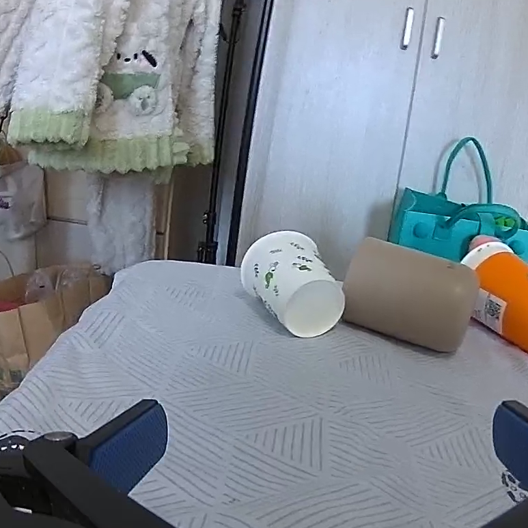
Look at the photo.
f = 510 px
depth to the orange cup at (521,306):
44.1 cm.
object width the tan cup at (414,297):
7.4 cm.
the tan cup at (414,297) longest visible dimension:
10.4 cm.
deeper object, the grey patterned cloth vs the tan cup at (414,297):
The tan cup.
